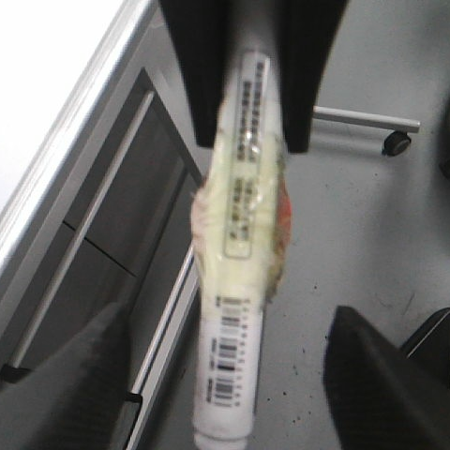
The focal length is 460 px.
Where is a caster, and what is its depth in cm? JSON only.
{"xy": [397, 142], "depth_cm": 115.9}
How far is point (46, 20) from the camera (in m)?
0.33
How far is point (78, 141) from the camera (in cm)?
34.0
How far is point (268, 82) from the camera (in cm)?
9.3
